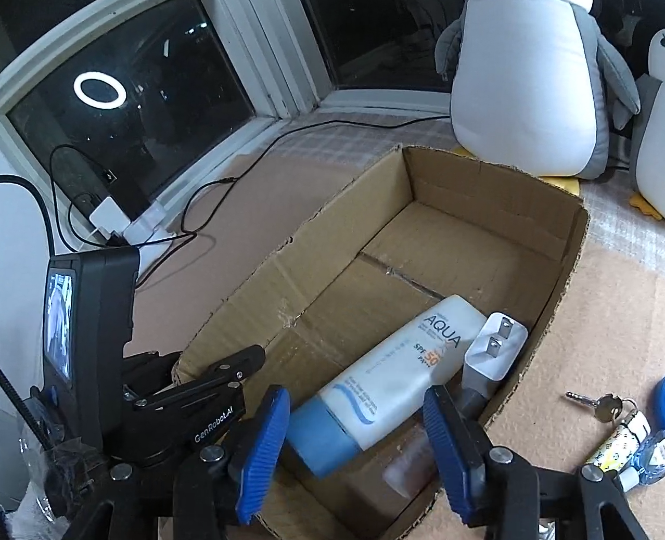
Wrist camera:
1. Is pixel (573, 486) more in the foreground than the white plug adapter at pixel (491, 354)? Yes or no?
yes
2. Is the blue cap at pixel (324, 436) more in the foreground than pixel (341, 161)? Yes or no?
yes
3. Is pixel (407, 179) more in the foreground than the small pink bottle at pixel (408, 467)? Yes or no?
no
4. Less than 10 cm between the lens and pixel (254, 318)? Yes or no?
no
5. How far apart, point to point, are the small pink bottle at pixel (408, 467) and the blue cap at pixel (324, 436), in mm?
48 mm
